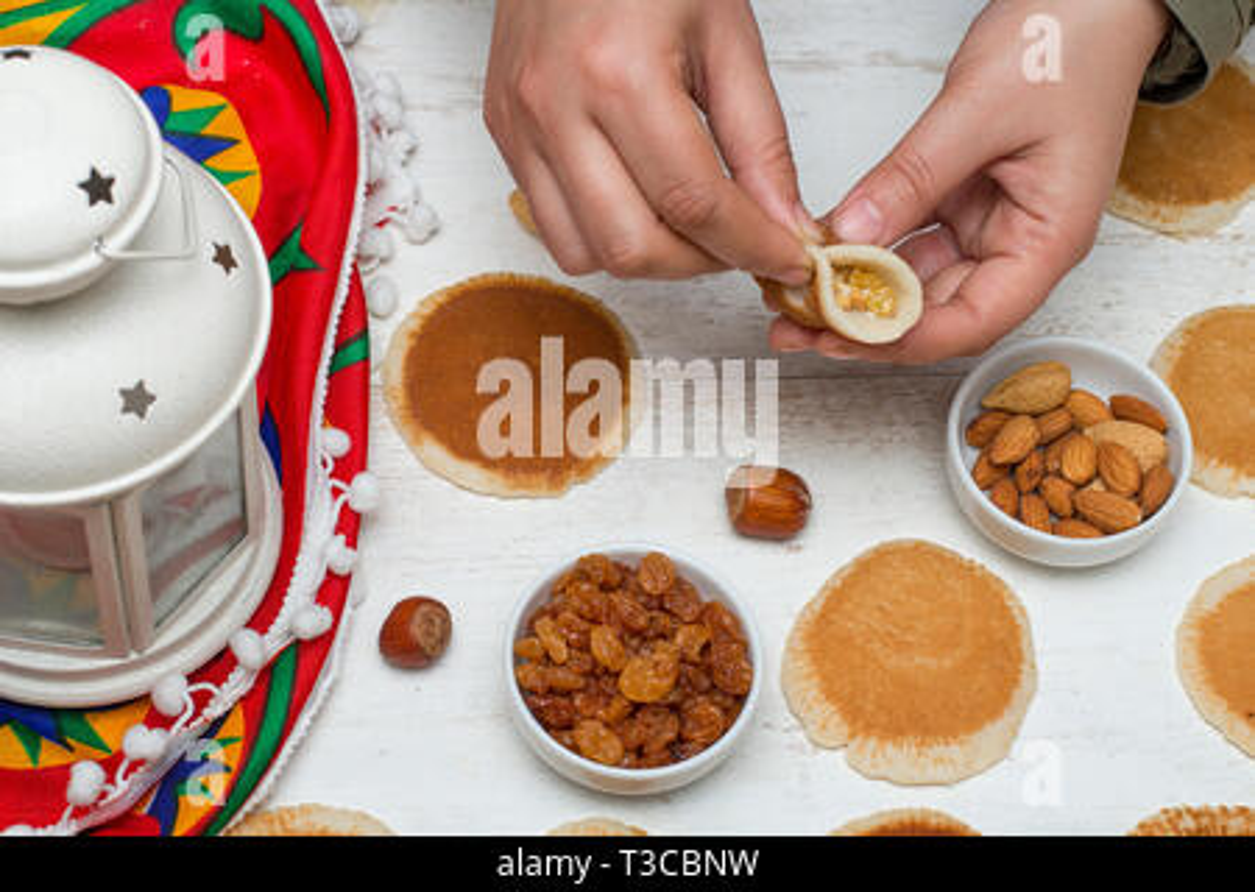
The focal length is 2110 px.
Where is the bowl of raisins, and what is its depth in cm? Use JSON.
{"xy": [631, 670], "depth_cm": 57.0}
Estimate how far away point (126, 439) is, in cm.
47.9
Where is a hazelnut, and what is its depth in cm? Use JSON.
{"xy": [768, 503], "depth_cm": 60.6}
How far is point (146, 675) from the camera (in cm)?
57.0
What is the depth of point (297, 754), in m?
0.58
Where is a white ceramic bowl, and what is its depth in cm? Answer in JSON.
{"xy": [612, 773], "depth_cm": 55.7}
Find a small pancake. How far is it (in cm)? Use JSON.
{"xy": [514, 347], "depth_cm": 63.3}
